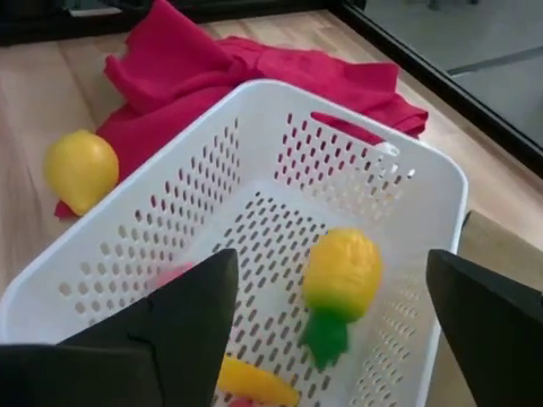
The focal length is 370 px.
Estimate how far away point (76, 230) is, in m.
0.145
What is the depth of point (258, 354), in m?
0.207
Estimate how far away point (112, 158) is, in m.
0.244
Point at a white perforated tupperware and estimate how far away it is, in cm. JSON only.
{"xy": [255, 227], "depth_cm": 26.1}
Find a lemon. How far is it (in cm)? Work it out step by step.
Position in the image: (82, 170)
Edges: (53, 193), (108, 143)
Apparent span = sqrt((108 - 53)^2 + (193 - 143)^2) = 74 px
Real span ≈ 4.5 cm
Distance from the camera = focal length * real span / apparent span = 370 * 4.5 / 74 = 22.5 cm
